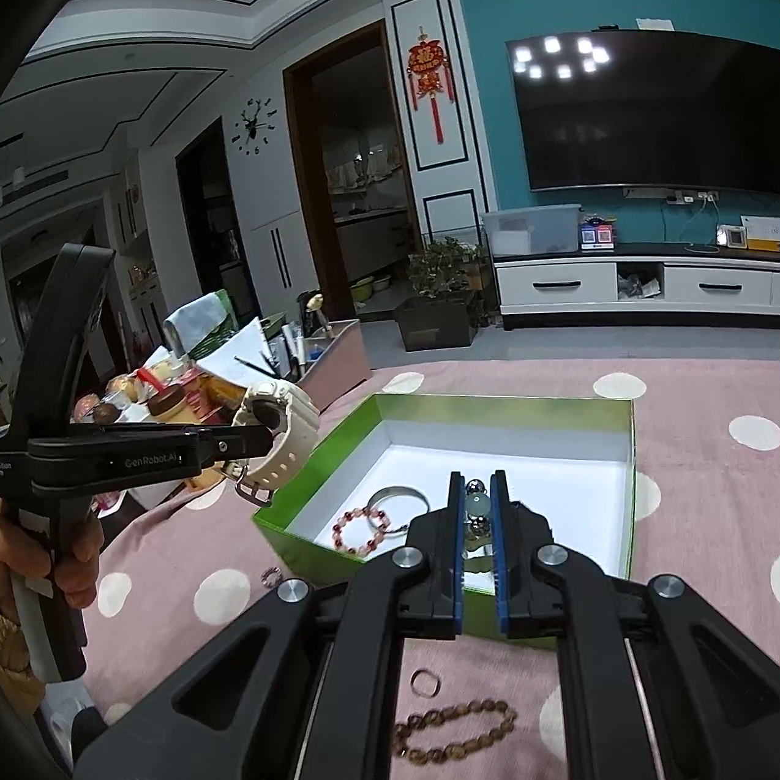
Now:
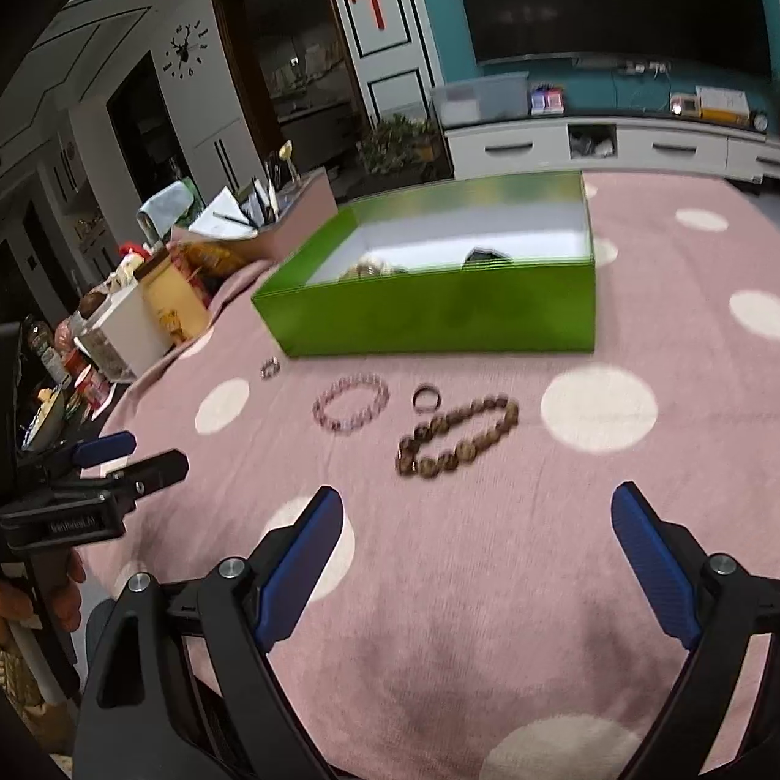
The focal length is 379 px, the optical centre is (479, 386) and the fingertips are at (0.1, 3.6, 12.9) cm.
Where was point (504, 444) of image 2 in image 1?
[496, 748]
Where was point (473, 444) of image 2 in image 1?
[463, 747]
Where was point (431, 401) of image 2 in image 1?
[430, 686]
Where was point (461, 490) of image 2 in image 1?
out of view
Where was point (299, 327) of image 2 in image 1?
[298, 554]
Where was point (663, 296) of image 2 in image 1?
[703, 568]
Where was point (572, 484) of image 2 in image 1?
out of view
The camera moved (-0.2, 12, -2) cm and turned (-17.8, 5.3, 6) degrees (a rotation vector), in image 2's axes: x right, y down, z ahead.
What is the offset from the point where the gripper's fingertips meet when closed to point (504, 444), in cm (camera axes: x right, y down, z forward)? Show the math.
Match in image 1: (496, 748)
Lens distortion: too large to triangulate
Depth ≈ 21.9 cm
Right of the camera = (x - centre x) · depth / focal length = (504 - 479) · 21.9 / 379 = 1.4 cm
Down from the camera = (y - centre y) · depth / focal length = (444 - 386) · 21.9 / 379 = 3.4 cm
Offset = (right, down, depth) - fingertips = (1.4, 3.4, 21.9) - (0.1, 3.6, 12.9) = (1.3, -0.2, 9.0) cm
Between the fingers? no
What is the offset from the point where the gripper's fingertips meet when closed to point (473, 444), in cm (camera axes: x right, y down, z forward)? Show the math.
Match in image 1: (463, 747)
Lens distortion: too large to triangulate
Depth ≈ 21.5 cm
Right of the camera = (x - centre x) · depth / focal length = (473 - 479) · 21.5 / 379 = -0.3 cm
Down from the camera = (y - centre y) · depth / focal length = (444 - 386) · 21.5 / 379 = 3.3 cm
Offset = (right, down, depth) - fingertips = (-0.3, 3.3, 21.5) - (0.1, 3.6, 12.9) = (-0.4, -0.3, 8.6) cm
Between the fingers? no
